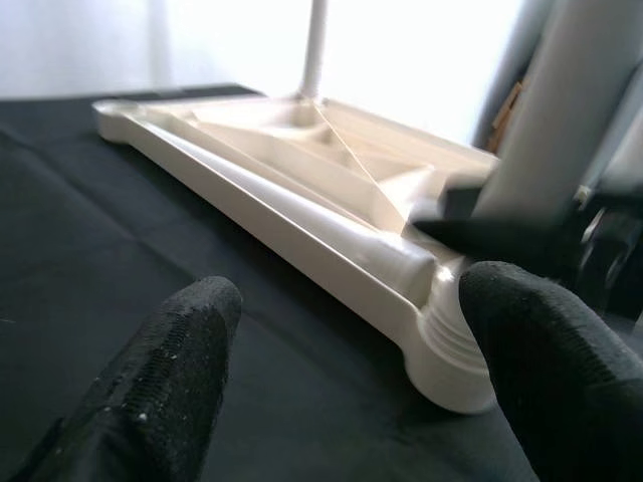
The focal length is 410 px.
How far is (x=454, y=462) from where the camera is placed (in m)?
0.20

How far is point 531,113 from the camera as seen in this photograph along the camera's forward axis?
0.504 ft

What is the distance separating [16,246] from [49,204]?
0.216 feet

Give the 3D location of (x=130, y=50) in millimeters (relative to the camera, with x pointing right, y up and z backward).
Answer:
(-340, 333, -693)

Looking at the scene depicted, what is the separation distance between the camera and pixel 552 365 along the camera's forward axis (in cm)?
6.7

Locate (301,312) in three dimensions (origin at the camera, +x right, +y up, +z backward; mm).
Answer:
(-16, -47, -273)

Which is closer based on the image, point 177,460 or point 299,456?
point 177,460

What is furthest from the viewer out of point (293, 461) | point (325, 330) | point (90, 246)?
point (90, 246)

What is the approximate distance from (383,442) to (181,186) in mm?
316

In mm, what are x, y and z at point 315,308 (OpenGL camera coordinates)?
(-7, -45, -278)

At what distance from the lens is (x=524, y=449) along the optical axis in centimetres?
7.6

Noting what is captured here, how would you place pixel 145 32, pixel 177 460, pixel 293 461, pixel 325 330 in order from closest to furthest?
1. pixel 177 460
2. pixel 293 461
3. pixel 325 330
4. pixel 145 32

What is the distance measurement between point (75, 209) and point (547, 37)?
14.21 inches

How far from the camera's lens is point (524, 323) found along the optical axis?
7.4 centimetres

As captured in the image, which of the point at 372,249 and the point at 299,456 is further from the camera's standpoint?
the point at 372,249

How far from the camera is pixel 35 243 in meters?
0.30

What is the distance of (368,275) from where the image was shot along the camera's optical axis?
25.3 centimetres

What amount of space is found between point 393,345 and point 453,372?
0.05 m

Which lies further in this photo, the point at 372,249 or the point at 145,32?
the point at 145,32

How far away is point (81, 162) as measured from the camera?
0.43 metres

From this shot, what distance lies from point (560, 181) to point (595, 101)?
30 millimetres

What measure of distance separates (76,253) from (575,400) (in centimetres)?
32.2

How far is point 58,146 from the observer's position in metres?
0.46
